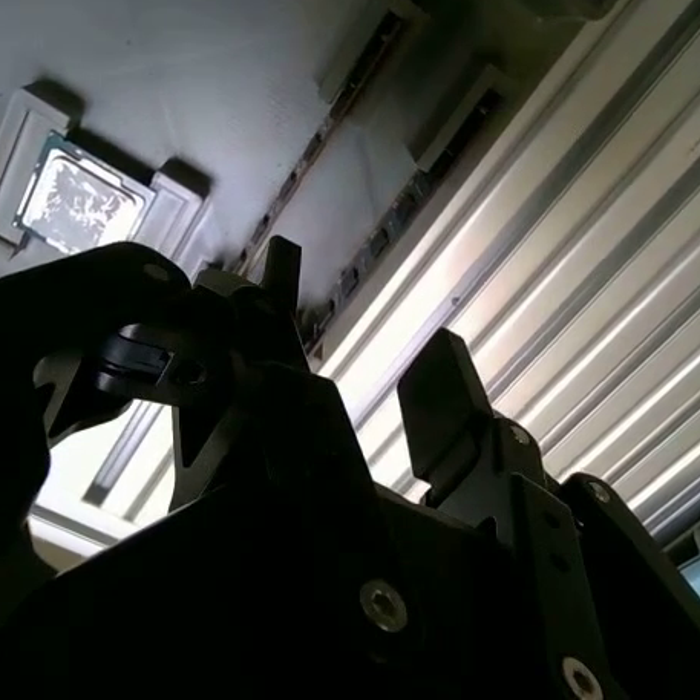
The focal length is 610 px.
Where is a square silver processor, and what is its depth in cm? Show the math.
Position in the image: (81, 206)
Edge pixels: (32, 178), (135, 232)
Size in pixels = sqrt((135 - 32)^2 + (232 - 178)^2) = 116 px
Physical size: about 3.7 cm
Depth = focal length * physical size / size in pixels = 610 * 3.7 / 116 = 19.5 cm
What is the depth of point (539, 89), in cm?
20.0
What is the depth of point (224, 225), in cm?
21.8
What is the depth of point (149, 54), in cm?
19.0
